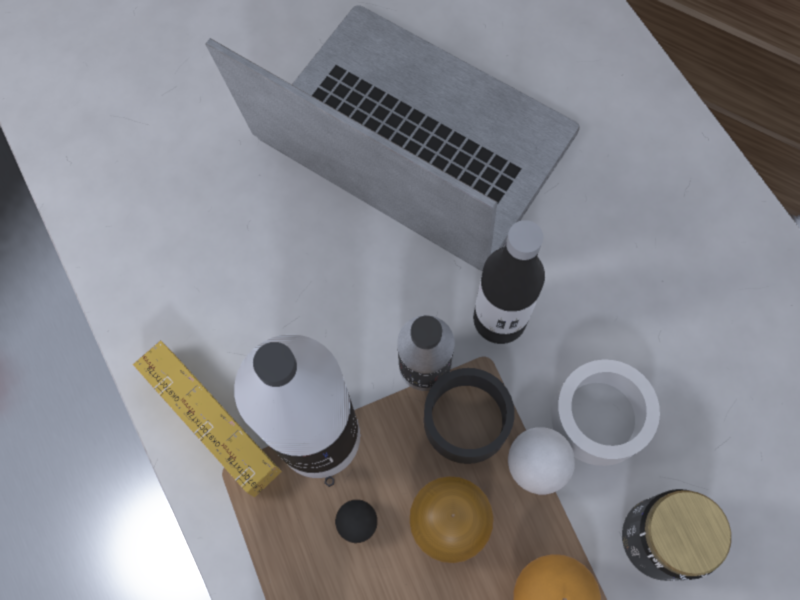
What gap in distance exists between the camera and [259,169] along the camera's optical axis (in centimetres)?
101.4

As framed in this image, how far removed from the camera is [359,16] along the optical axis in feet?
3.503

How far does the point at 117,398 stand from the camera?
1548 mm

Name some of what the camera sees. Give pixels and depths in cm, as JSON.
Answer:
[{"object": "ball", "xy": [356, 521], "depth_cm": 83.9}, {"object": "jar", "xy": [676, 536], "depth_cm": 77.7}]

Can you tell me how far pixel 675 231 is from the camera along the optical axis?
0.980 m

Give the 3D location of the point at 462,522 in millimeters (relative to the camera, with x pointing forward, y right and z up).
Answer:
(805, 59, -210)

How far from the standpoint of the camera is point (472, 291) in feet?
3.151

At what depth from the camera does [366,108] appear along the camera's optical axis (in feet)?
3.359

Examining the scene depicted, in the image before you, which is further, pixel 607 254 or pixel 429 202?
pixel 607 254

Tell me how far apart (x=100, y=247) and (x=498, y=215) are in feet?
1.507

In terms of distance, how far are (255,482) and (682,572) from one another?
1.350 feet

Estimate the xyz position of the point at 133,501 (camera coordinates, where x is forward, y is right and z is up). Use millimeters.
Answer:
(1489, -464, -351)

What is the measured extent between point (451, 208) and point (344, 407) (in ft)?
0.765

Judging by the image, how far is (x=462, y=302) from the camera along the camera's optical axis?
0.956m

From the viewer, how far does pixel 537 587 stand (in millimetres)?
791

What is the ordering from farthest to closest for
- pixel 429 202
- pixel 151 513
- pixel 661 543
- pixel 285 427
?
pixel 151 513, pixel 429 202, pixel 661 543, pixel 285 427

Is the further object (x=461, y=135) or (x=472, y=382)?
(x=461, y=135)

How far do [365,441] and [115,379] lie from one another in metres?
0.283
